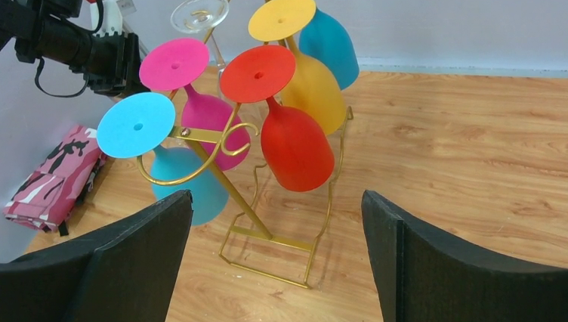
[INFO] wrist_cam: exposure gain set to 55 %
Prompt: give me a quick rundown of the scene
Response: A gold wire rack stands on a wooden surface with colourful stemmed glasses hanging upside down from it. A pink patterned item sits off to the left, and a black mechanical part shows at the upper left. Two dark gripper fingers come in from the bottom corners.

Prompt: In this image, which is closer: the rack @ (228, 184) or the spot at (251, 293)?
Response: The rack @ (228, 184) is nearer the lens.

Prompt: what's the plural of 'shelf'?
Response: The plural of 'shelf' is 'shelves'.

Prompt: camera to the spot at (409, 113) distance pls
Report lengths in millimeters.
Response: That's 628 mm.

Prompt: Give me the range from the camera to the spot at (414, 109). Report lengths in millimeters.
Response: About 630 mm.

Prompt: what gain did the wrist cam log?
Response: 55 %

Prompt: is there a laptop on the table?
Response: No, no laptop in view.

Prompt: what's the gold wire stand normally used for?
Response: It's used for hanging stemmed glasses upside down for storage.

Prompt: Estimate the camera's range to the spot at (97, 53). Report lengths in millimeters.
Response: Close to 477 mm.

